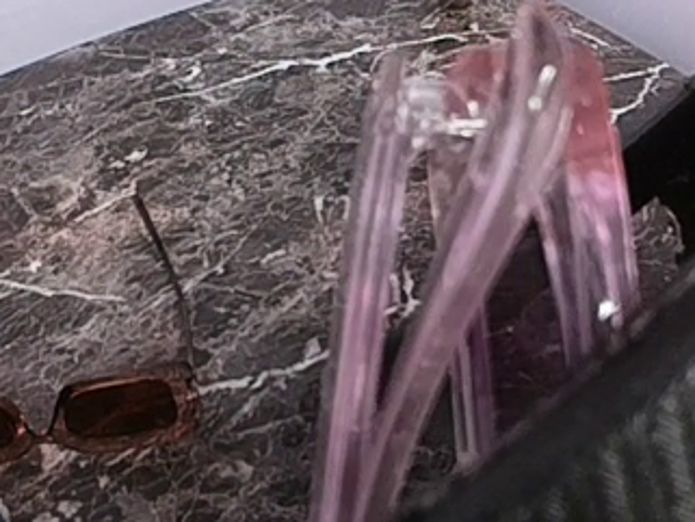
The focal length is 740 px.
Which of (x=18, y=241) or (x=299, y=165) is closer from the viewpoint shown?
(x=18, y=241)

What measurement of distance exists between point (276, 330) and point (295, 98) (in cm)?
21.6

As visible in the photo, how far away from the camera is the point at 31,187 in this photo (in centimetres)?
44.5

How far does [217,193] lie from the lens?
44.7 centimetres

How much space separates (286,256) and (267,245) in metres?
0.01

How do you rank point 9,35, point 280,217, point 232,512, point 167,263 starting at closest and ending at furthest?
point 232,512 → point 167,263 → point 280,217 → point 9,35

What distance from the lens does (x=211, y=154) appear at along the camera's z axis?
474 mm

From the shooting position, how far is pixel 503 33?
62.8 centimetres

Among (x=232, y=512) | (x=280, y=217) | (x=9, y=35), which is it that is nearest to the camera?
(x=232, y=512)

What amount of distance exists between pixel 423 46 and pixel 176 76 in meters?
0.20

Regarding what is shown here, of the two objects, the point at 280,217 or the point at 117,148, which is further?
the point at 117,148

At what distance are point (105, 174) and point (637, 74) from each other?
440 mm

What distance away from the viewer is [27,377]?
34.4cm

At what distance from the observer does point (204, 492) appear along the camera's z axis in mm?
307

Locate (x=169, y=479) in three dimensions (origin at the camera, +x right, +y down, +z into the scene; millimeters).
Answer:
(-79, 95, 311)

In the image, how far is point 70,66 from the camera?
0.55 m

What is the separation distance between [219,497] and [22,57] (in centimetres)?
43.8

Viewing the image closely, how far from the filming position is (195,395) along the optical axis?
31.9cm

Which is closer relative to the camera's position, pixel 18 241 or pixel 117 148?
pixel 18 241

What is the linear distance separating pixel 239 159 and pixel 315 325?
5.81 inches

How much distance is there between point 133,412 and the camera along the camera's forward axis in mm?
309

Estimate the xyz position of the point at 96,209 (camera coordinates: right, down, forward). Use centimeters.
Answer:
(-15.2, -3.3, 43.4)

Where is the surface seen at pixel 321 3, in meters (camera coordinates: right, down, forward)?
(-0.025, -0.232, 0.644)
